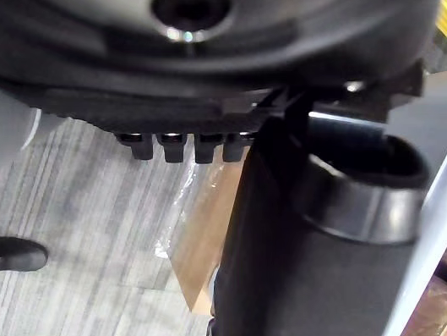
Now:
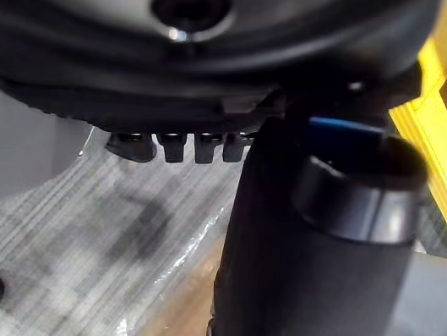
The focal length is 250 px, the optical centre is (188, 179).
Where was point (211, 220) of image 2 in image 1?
hidden
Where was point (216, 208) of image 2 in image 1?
hidden
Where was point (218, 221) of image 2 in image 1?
hidden
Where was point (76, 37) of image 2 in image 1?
on the gripper
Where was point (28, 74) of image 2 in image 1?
on the gripper
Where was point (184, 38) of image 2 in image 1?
moved
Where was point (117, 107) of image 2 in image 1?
on the gripper
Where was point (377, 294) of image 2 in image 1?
on the gripper
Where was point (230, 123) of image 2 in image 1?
on the gripper
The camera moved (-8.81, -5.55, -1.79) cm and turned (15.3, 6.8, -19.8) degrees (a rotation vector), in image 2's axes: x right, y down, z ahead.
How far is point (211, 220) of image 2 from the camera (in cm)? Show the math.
Match in image 1: hidden, so can't triangulate
Depth by eye ≈ 69.5 cm
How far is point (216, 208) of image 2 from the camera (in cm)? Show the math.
Match in image 1: hidden, so can't triangulate
Depth by eye ≈ 69.4 cm
